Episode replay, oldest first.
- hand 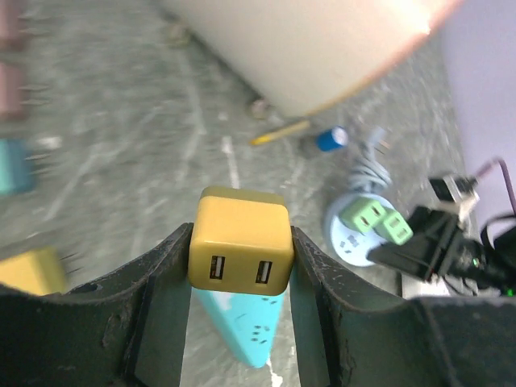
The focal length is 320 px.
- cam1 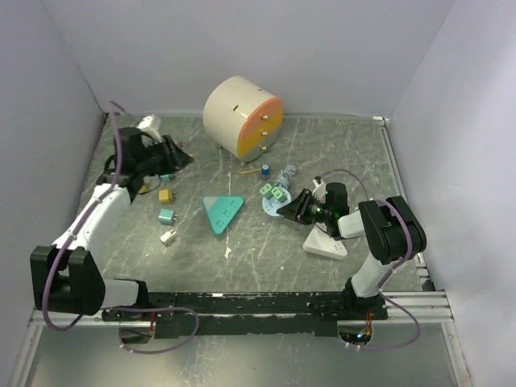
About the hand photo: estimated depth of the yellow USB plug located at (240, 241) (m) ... 0.116
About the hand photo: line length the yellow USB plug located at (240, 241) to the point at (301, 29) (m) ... 0.189
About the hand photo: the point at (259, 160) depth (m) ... 0.401
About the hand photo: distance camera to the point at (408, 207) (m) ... 0.569
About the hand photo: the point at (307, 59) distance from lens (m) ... 0.254
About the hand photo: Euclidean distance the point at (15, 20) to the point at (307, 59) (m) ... 0.238
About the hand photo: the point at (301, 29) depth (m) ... 0.235
